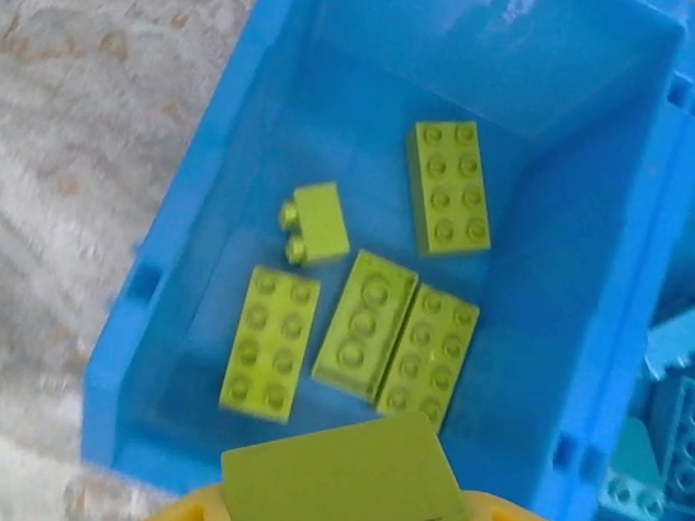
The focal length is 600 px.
**For a robot that picked up the yellow-green lego at <282, 300>, which way would it carry it to reach the yellow-green brick at <441, 323>, left or right in the frame? Answer in JSON.**
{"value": "right"}

**Is the yellow-green lego at <282, 300> too wide to go between the gripper's fingers at their full opening of 5 cm? Answer in JSON.**
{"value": false}

**where is the yellow-green brick at <441, 323> relative to the green brick at <350, 515> in camera left/right, up/down, forward/back terms? Report lengths in cm. Use signs: + is right and up and forward. Answer in JSON.**
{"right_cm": 4.7, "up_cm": 1.9, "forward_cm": 20.4}

**The yellow-green lego at <282, 300> doesn't move. Which direction in the frame, up or down, does the green brick at <350, 515> have to travel to reach it? Answer in JSON.**
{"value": "up"}

